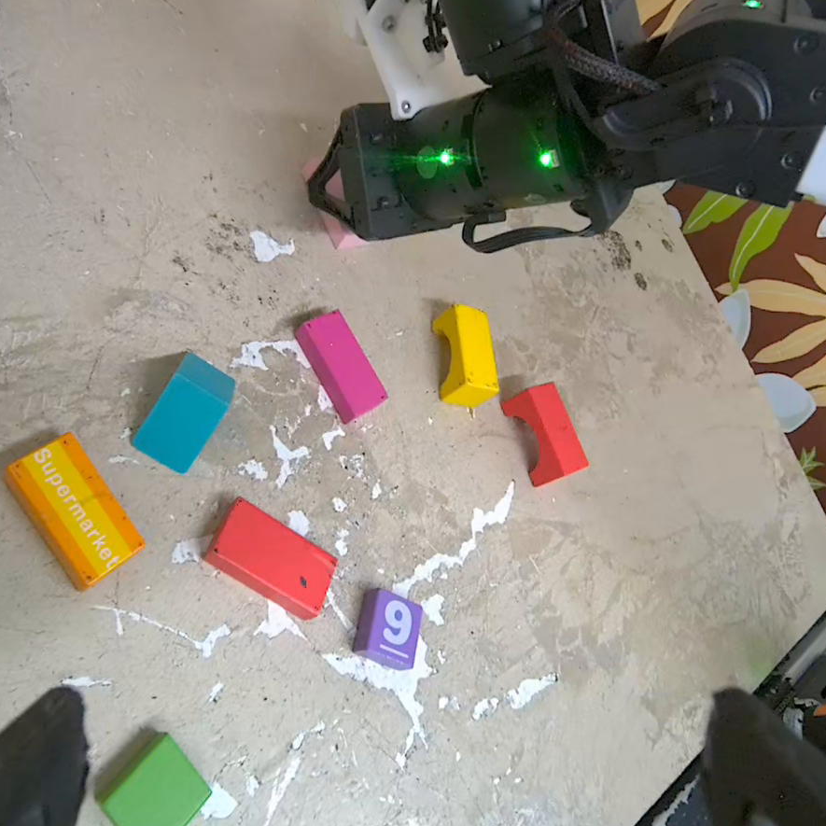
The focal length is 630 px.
Work out how long the orange block is.
Answer:
0.058 m
The orange block is how far from the camera?
Answer:
0.262 m
